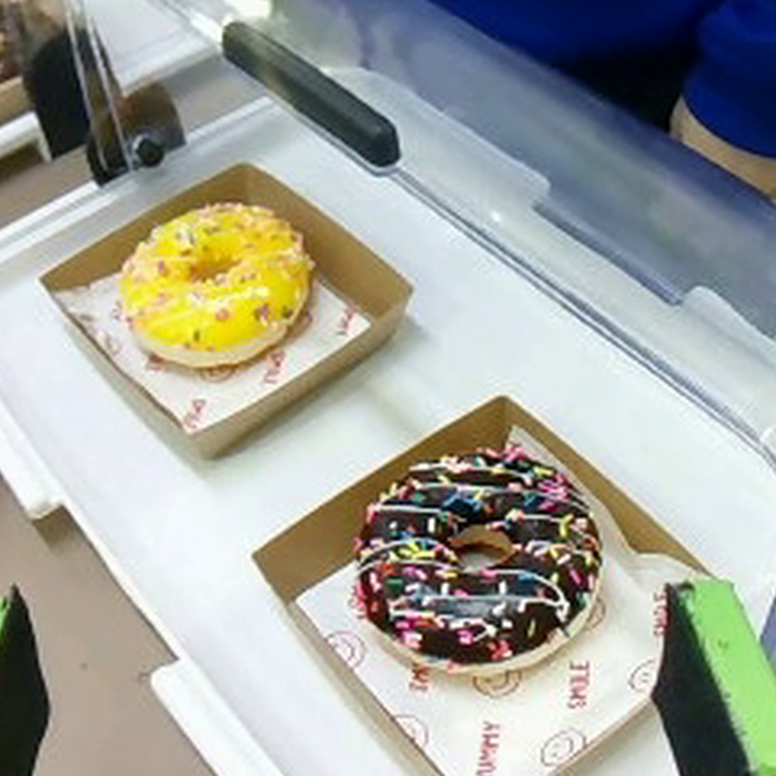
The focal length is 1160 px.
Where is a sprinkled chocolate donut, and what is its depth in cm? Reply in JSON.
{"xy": [455, 616], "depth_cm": 41.0}
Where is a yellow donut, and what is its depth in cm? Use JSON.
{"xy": [217, 284], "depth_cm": 54.9}
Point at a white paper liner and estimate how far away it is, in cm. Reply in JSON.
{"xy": [497, 735], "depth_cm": 40.4}
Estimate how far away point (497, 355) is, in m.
0.547
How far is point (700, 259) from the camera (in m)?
0.347
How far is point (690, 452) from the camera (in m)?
0.499
